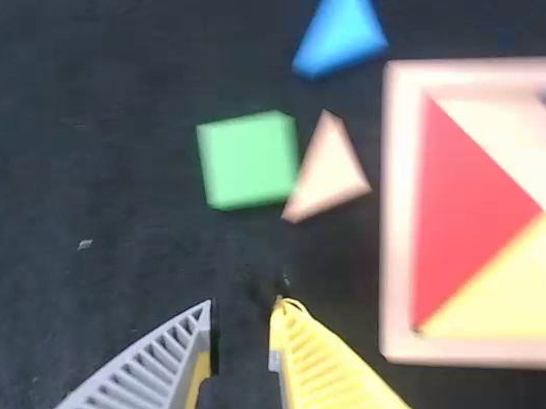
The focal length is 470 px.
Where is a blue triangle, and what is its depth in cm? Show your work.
Pixel: (339, 40)
Endpoints: (300, 45), (377, 18)
Size in pixels = √((377 − 300)² + (45 − 18)²) = 82 px
Actual size ≈ 3.4 cm
Depth = focal length × actual size ÷ size in pixels = 470 × 3.4 ÷ 82 = 19.5 cm
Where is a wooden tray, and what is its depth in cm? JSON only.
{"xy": [397, 205], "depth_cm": 18.4}
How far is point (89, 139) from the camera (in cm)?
20.6
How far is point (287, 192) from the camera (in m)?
0.187
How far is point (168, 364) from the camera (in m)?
0.106
